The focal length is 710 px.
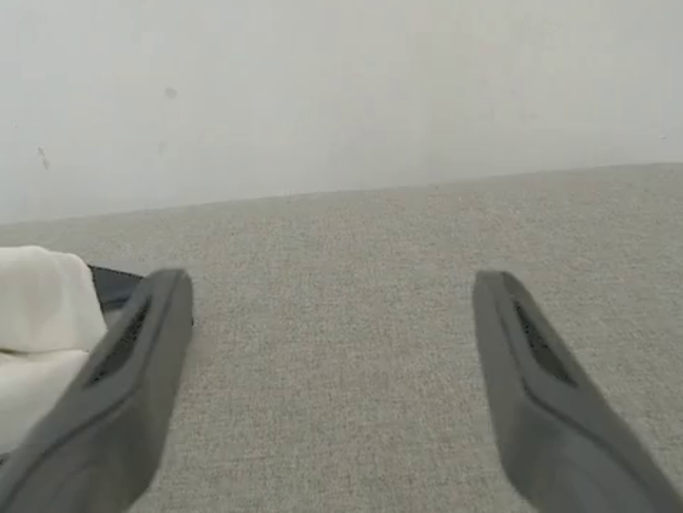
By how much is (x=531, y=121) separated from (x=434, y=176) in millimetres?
97

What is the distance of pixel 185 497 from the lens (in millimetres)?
261

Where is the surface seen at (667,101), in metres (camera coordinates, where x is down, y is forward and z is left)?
(-0.134, 0.603, -0.281)

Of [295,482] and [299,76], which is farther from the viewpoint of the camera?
[299,76]

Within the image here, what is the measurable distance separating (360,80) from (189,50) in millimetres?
142

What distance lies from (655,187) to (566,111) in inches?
6.67

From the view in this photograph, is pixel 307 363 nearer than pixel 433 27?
Yes

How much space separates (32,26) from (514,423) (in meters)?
0.572

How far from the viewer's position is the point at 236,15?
0.549 metres

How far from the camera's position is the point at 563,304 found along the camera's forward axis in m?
0.346

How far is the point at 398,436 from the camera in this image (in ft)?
0.915

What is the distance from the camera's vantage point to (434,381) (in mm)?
303

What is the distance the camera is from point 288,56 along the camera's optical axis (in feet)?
1.868

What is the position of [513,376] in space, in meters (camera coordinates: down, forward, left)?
(0.015, 0.089, -0.021)

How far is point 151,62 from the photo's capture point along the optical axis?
0.568 m

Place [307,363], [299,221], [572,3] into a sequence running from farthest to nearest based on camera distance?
[572,3]
[299,221]
[307,363]

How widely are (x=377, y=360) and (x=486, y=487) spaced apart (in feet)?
0.251

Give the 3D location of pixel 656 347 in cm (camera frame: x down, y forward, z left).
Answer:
(4.0, 31.7, -13.9)

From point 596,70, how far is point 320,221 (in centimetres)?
30.4

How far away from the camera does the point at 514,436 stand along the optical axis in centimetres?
8.7

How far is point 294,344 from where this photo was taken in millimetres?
329

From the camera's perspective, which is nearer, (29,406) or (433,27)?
(29,406)

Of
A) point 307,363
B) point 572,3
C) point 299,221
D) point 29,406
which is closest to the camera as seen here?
point 29,406
